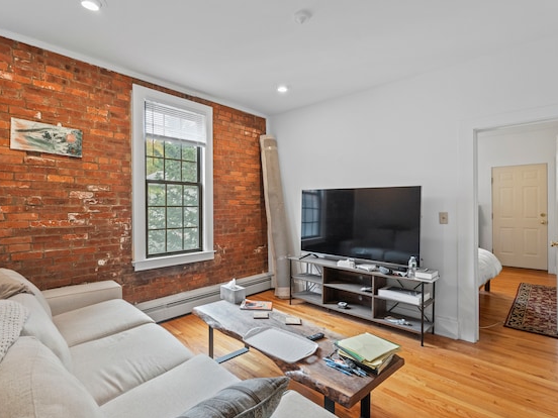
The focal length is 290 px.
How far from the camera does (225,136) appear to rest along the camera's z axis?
12.8 ft

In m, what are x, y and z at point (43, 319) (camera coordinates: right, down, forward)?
(-1.17, 0.55, 1.40)

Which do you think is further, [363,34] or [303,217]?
[303,217]

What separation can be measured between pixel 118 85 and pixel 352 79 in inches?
96.6

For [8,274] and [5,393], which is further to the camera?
[8,274]

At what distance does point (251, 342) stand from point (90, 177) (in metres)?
2.14

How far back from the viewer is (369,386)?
148 cm

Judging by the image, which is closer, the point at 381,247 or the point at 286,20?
the point at 286,20

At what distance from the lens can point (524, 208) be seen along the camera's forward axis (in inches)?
240

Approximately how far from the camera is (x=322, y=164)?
401cm

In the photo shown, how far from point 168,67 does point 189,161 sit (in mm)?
1081

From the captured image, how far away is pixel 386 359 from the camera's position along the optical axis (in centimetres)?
163

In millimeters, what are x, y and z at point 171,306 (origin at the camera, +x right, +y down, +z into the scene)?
(-1222, 1101, 3264)

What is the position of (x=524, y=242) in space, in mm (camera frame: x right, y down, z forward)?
(4798, 663, 6100)

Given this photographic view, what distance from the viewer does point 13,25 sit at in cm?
215

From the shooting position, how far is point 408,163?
3.30 metres

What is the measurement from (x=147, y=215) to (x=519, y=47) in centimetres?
384

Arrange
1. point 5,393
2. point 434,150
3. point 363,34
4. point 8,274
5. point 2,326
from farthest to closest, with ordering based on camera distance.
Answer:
point 434,150 > point 363,34 > point 8,274 > point 2,326 > point 5,393

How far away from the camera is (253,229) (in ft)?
14.2

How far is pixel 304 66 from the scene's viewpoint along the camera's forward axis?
2937 millimetres

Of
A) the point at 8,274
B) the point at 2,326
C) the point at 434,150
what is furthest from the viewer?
the point at 434,150

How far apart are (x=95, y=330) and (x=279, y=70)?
2778 millimetres

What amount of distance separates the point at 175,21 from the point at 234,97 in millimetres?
1579
